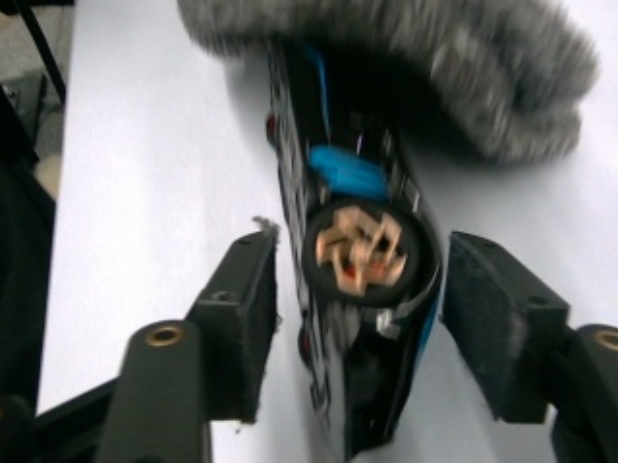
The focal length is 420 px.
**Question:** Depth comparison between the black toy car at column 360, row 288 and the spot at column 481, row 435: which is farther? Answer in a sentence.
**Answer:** Of the two, the black toy car at column 360, row 288 and the spot at column 481, row 435, the farther is the spot at column 481, row 435.

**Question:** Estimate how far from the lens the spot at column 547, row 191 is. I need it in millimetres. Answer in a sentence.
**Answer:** The spot at column 547, row 191 sits 157 millimetres from the camera.

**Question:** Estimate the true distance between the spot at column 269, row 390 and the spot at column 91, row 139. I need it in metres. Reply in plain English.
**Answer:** Straight-line distance, the spot at column 269, row 390 to the spot at column 91, row 139: 0.14 metres.

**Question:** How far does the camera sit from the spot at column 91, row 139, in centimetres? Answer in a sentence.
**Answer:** Along the camera's viewing axis, the spot at column 91, row 139 is 19 centimetres out.

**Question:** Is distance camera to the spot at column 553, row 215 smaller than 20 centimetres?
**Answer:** yep

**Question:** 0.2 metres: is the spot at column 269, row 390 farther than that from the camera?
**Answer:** nope

